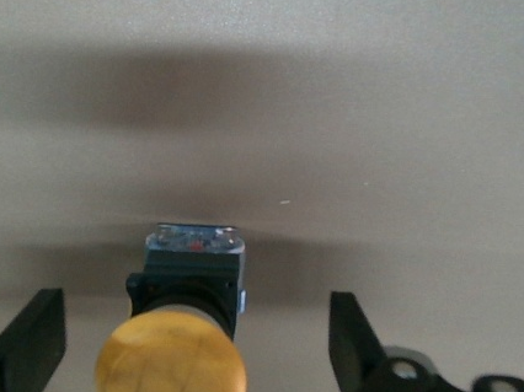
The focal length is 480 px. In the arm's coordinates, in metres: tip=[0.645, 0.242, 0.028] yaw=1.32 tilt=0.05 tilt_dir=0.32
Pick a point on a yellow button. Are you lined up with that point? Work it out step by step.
Yellow button: at (171, 370)
Going straight down, the gripper lands at: (201, 306)
Error right in the image ≈ -0.006 m
Error up in the image ≈ 0.009 m (measured in the arm's xy plane; from this camera angle, the point appears below the landing spot)
Image right, in the arm's axes = (cos(yaw), sin(yaw)) = (cos(1.32), sin(1.32)) = (0.248, 0.969)
Image up, in the arm's axes = (-sin(yaw), cos(yaw)) = (-0.969, 0.248)
Move = error right × image right + error up × image up = -0.006 × (0.248, 0.969) + 0.009 × (-0.969, 0.248) = (-0.010, -0.004) m
Target = tip + move = (0.645, 0.242) + (-0.010, -0.004) = (0.635, 0.238) m
Distance to move = √((-0.010)² + (-0.004)²) = 0.011 m
Lined up (within 0.02 m)? 0.011 < 0.02, so yes
